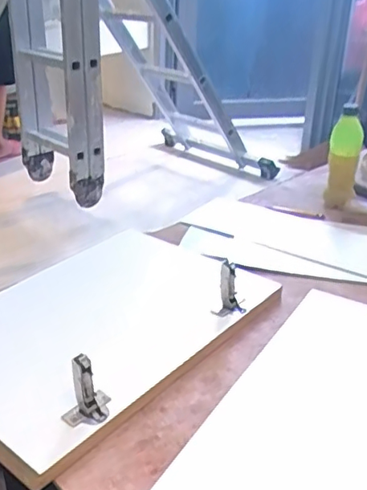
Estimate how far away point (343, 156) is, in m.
1.109
